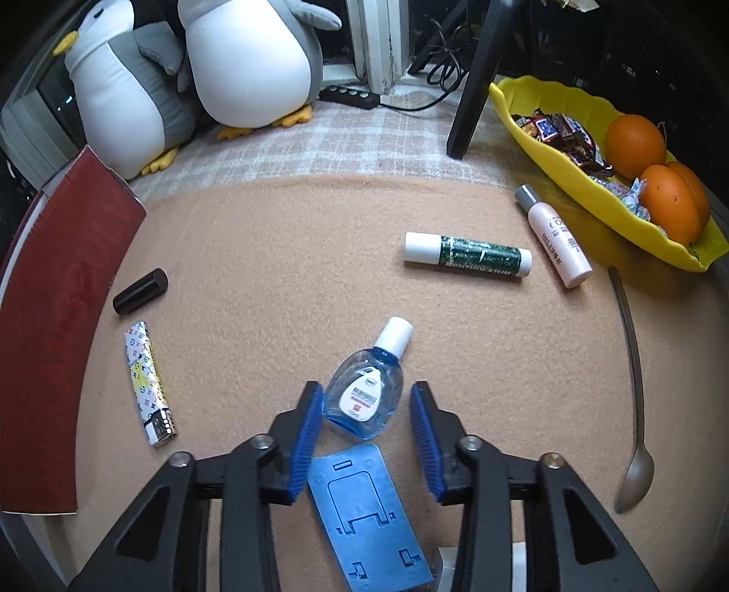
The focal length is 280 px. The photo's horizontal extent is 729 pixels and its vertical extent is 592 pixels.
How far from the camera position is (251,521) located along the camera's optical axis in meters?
0.047

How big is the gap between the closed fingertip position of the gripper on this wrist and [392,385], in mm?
17

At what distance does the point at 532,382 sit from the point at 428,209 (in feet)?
0.391

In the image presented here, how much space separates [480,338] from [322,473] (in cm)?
10.1

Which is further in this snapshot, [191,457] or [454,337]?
[454,337]

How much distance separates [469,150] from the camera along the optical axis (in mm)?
187

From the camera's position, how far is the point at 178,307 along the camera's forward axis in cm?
15.7

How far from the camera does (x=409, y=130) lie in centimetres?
20.2

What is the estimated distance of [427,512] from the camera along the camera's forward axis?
10.7cm

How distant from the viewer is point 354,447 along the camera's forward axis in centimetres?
11.7

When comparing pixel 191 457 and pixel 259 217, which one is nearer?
pixel 191 457

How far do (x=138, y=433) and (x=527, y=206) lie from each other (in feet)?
0.976

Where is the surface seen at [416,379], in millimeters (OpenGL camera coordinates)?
(24, -30, -130)

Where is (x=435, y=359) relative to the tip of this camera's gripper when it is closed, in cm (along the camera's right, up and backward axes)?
(3.3, 1.6, -0.4)

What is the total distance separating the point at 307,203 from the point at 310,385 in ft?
0.404

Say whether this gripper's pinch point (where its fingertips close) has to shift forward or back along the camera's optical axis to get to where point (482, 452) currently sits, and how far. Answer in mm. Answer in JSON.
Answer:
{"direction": "back", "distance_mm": 58}

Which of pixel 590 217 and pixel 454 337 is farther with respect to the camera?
pixel 590 217

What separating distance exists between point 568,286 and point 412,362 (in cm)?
10.5

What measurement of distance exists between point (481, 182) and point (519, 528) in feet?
0.715

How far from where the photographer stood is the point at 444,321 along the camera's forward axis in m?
0.139

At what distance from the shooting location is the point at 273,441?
0.076 m

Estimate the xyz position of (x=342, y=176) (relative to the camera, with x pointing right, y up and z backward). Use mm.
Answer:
(-17, 99, -182)

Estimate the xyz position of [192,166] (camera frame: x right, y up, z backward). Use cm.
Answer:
(-18.0, 15.5, -22.0)

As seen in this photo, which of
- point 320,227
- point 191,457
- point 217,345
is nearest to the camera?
point 191,457

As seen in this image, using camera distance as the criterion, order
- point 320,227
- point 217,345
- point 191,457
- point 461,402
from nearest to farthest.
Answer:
point 191,457 → point 461,402 → point 217,345 → point 320,227

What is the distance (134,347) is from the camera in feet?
0.452

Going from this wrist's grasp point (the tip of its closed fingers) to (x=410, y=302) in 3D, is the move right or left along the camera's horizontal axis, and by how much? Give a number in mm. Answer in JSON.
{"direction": "right", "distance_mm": 22}
